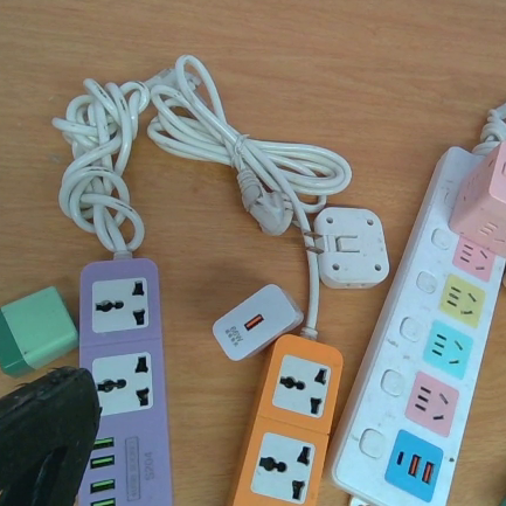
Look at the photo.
Question: If the green charger at (30, 331) tows the white square adapter at (269, 313) behind it, which way is the pair heading in the image, left or right?
Answer: Left.

Question: Which would survive longer if the image were gradually cropped from the left: the green charger at (30, 331) or the white square adapter at (269, 313)?
Answer: The white square adapter.

